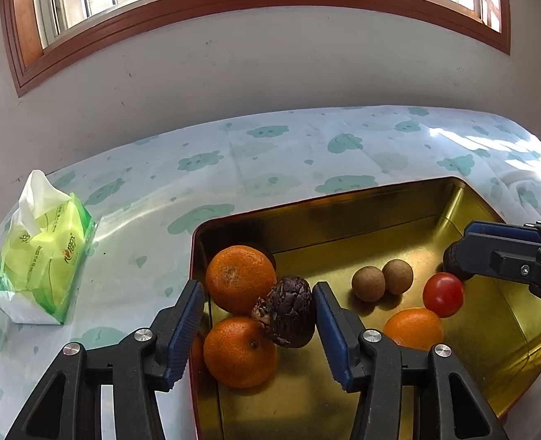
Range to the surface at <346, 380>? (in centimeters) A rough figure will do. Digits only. 6
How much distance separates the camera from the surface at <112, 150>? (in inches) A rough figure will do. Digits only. 16
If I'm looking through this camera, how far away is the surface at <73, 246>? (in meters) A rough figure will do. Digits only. 0.19
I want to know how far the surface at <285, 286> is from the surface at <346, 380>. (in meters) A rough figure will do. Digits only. 0.05
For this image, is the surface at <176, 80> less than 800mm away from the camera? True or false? True
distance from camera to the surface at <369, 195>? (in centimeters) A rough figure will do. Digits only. 18
